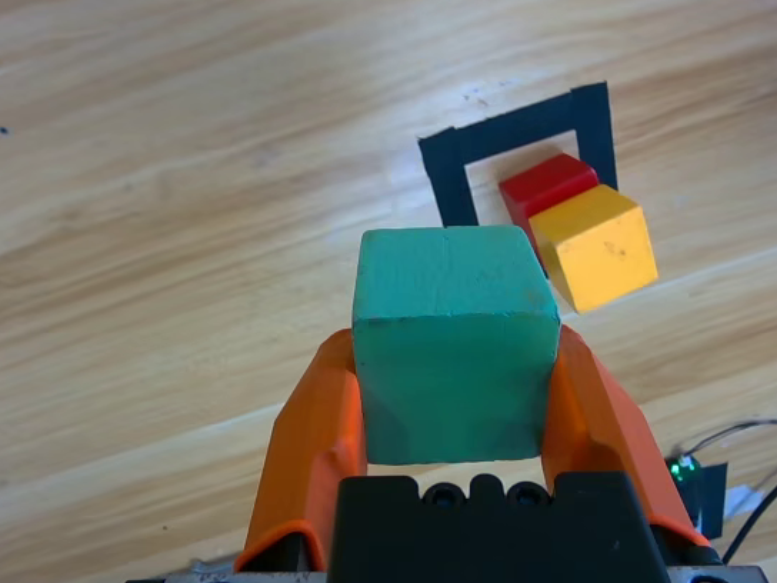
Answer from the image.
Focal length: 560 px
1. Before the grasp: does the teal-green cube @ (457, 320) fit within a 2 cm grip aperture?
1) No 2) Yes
1
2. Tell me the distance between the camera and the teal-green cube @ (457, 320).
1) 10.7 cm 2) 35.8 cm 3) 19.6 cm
1
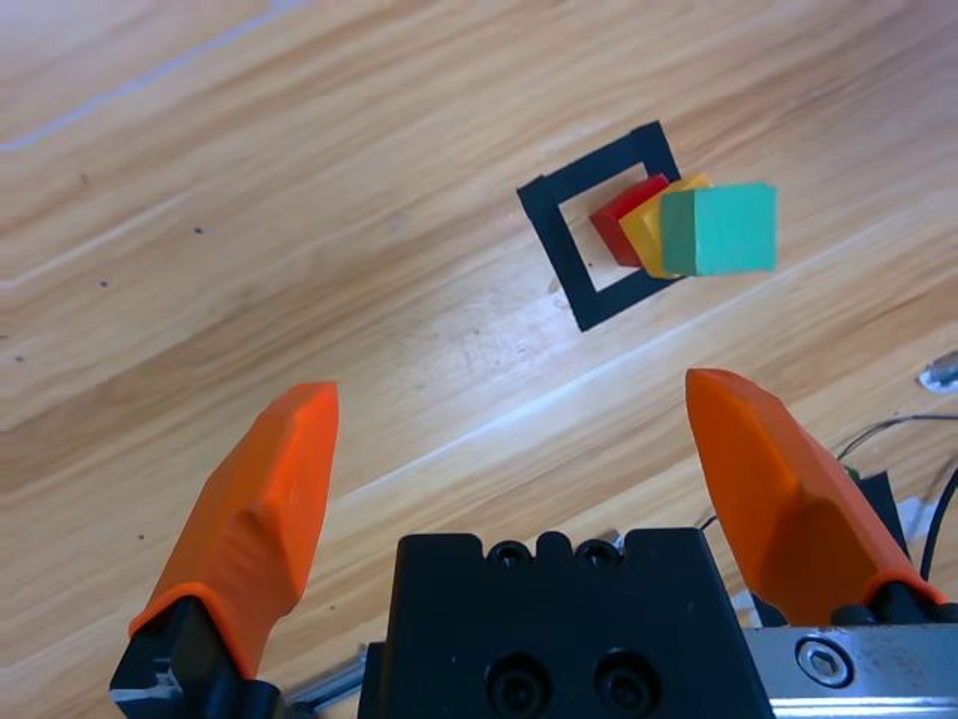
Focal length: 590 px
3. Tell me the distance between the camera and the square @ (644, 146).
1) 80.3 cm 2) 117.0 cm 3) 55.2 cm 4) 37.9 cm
4
